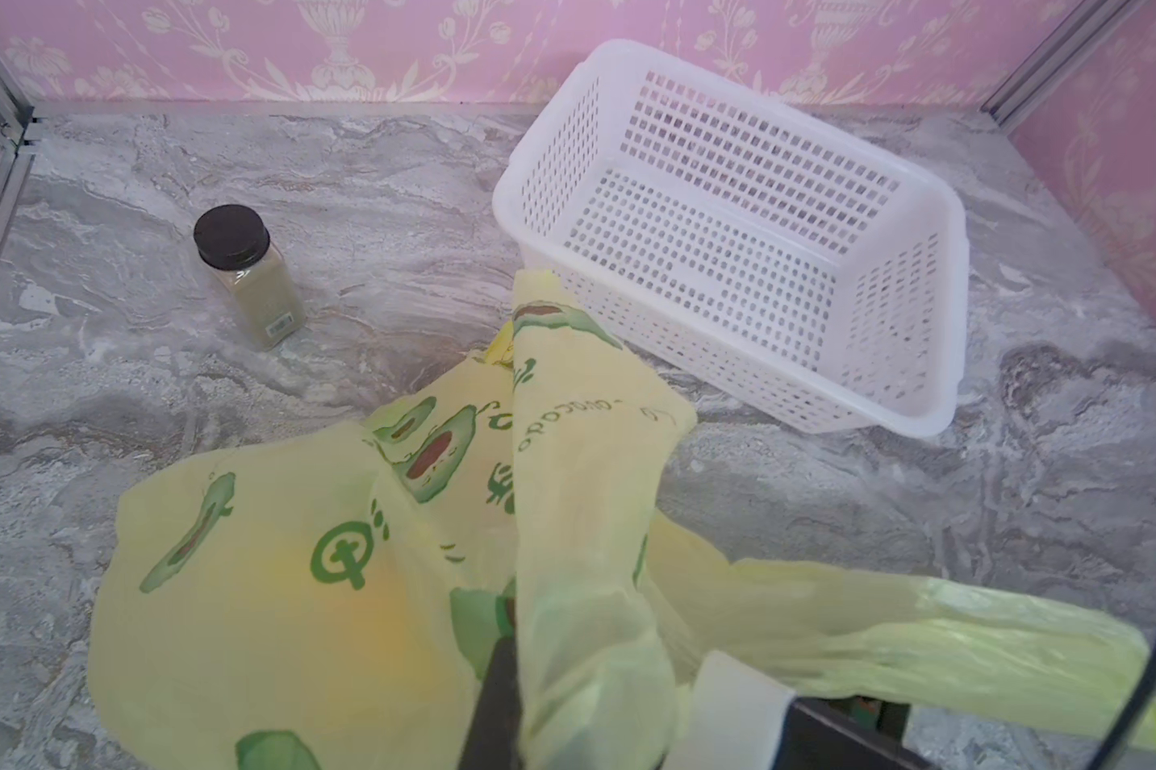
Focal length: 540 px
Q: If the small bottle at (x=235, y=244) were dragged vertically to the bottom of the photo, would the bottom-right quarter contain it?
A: no
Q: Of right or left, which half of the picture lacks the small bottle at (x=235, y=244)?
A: right
